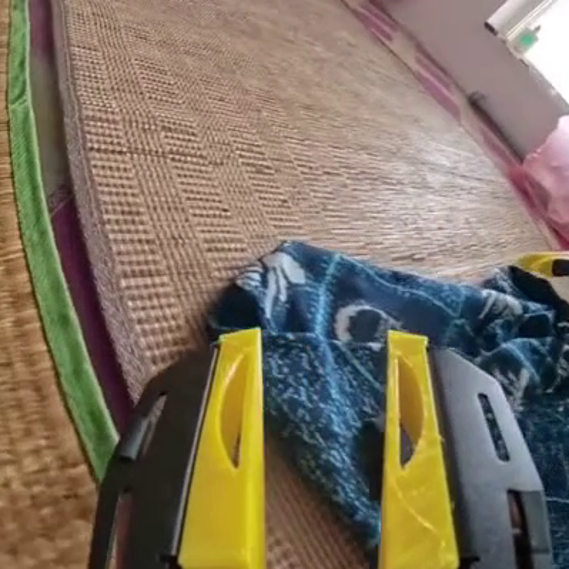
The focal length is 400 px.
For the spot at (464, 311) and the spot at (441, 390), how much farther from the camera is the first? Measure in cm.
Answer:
That's about 25.8 centimetres.
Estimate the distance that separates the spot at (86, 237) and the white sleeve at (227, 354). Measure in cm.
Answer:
I can't find the white sleeve in this picture.
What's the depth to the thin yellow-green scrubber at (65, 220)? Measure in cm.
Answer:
There isn't a thin yellow-green scrubber in this view.
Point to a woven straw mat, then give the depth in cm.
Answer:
(253, 62), 47.7 centimetres
